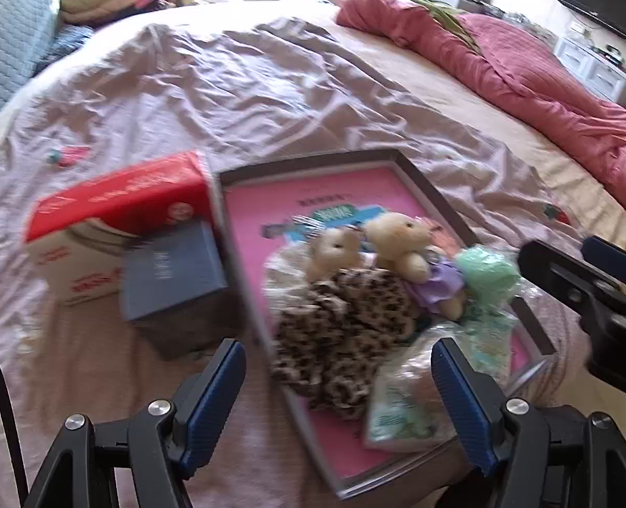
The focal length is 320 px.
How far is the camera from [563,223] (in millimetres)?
370

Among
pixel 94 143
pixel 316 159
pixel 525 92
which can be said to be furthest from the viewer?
pixel 525 92

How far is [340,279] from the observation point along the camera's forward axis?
20.9 centimetres

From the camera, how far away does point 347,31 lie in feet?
3.06

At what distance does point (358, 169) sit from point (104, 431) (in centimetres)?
36.5

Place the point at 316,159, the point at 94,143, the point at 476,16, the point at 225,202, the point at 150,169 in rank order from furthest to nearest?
1. the point at 476,16
2. the point at 94,143
3. the point at 316,159
4. the point at 225,202
5. the point at 150,169

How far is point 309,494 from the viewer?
0.17 m

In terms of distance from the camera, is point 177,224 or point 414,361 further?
point 177,224

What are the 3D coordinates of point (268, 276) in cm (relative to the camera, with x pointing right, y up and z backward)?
(-3.6, -1.8, -25.0)

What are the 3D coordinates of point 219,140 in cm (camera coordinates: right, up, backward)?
(-13.1, 15.7, -40.7)

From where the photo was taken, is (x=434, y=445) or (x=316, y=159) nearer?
(x=434, y=445)

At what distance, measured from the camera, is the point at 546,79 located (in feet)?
1.96

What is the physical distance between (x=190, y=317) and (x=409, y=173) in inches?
11.55

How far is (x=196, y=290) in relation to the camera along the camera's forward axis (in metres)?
0.20

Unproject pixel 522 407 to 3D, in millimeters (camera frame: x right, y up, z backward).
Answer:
(57, -43, -65)

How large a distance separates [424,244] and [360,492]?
0.594 ft

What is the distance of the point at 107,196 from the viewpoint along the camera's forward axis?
0.709 ft

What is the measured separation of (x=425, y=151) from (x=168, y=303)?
1.330 ft

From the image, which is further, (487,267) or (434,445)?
(487,267)

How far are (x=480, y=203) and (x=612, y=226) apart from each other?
0.36m

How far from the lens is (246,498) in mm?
164

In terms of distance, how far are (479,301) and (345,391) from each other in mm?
140

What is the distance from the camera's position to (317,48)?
0.63m
